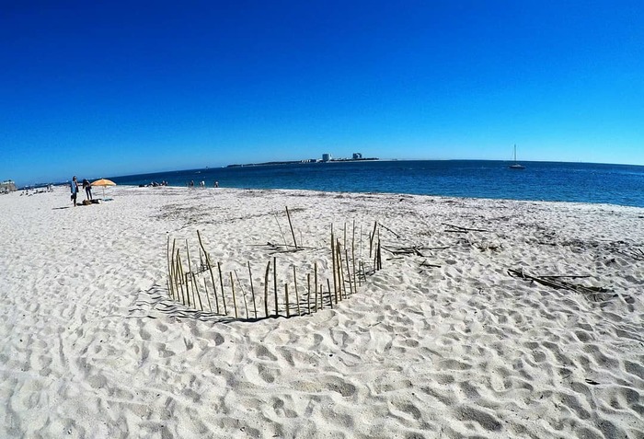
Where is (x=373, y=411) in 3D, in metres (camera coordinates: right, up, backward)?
(0.44, -1.66, -2.69)

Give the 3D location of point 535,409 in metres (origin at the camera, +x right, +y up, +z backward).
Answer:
(1.84, -1.63, -2.68)

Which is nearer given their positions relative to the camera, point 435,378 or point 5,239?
point 435,378

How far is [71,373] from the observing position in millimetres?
3221

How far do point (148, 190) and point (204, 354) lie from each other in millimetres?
33146

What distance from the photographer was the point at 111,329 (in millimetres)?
4055

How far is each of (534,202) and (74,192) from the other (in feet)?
79.8

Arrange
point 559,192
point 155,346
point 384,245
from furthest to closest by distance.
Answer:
point 559,192 > point 384,245 > point 155,346

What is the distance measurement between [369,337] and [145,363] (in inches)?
99.0

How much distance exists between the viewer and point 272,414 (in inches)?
106

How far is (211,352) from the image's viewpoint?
3514 mm

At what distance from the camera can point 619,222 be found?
10227mm

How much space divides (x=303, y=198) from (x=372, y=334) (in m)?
16.2

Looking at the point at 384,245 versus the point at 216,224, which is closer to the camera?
the point at 384,245

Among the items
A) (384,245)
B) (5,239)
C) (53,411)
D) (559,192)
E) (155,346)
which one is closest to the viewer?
(53,411)

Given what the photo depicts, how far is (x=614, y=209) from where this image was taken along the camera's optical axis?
1364 centimetres

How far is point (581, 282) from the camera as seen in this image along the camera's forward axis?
5195mm

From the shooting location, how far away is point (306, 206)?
15.1 meters

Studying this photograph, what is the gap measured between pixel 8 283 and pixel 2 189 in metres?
49.0

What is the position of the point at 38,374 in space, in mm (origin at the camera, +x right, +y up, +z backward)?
(-2931, -1596, -3223)

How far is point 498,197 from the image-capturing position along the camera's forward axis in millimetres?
22625

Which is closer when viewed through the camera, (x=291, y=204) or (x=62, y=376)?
(x=62, y=376)

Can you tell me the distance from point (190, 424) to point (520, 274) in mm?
5476
